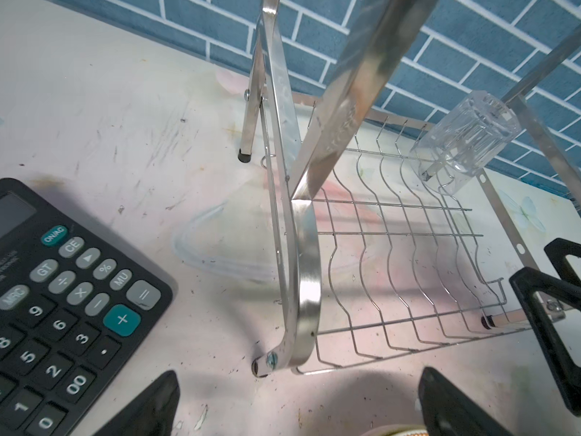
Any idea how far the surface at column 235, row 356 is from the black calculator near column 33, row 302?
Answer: About 149 millimetres.
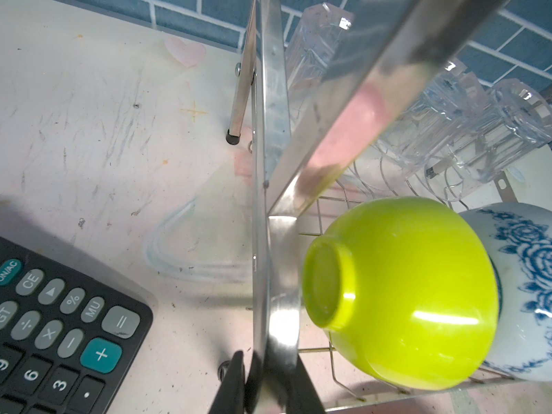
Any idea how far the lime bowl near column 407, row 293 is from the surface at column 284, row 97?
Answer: About 98 millimetres.
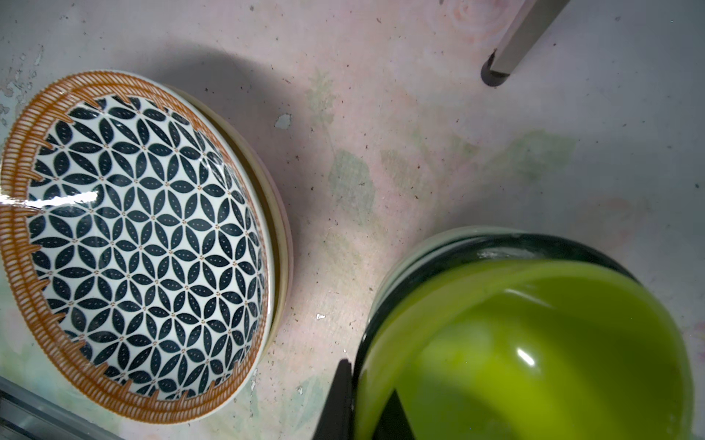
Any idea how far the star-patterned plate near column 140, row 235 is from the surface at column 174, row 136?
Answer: About 78 millimetres.
